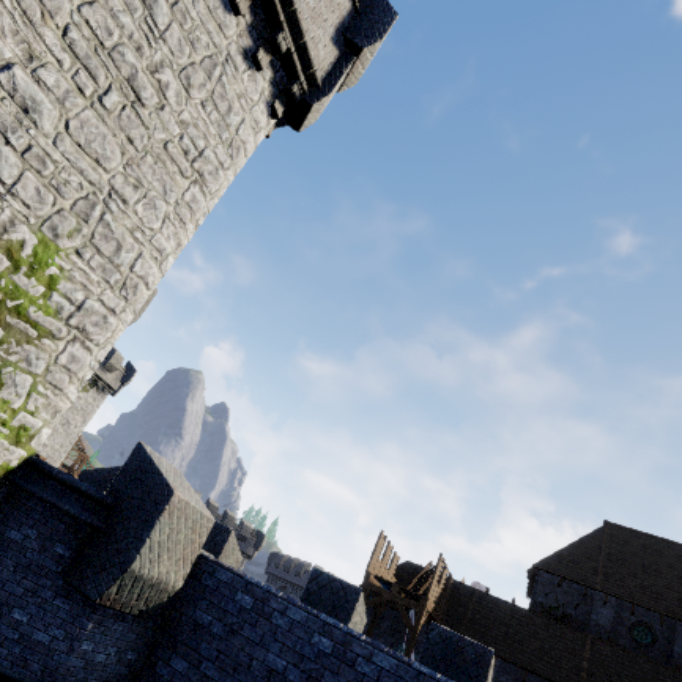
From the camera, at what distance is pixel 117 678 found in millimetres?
7393

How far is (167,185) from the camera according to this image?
333 inches

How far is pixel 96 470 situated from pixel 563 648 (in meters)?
27.3

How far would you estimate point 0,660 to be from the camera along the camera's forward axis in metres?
6.17

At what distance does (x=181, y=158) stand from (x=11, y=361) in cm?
444

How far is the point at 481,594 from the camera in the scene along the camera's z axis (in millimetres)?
31090

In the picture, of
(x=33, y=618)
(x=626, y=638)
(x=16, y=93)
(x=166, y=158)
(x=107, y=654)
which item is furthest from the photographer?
(x=626, y=638)

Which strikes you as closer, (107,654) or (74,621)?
(74,621)

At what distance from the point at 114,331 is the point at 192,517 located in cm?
330

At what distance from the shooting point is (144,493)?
23.9 feet

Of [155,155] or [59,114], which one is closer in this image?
[59,114]

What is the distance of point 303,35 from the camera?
34.4ft

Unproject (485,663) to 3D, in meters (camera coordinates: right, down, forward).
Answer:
(2.89, 6.63, 10.38)

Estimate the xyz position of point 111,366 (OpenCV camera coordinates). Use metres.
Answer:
(-21.52, 2.40, 44.52)

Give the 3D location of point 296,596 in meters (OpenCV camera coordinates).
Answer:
(-5.94, 32.58, 62.28)

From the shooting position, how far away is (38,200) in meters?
6.50

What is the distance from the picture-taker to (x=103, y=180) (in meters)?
7.34

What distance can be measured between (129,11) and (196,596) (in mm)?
9360

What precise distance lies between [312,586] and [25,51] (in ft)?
38.9

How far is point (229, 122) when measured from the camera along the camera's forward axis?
377 inches

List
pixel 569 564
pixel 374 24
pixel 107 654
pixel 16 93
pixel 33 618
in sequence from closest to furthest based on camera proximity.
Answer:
pixel 16 93
pixel 33 618
pixel 107 654
pixel 374 24
pixel 569 564

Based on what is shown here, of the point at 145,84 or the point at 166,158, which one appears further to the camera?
the point at 166,158

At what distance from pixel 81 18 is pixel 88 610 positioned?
831 centimetres
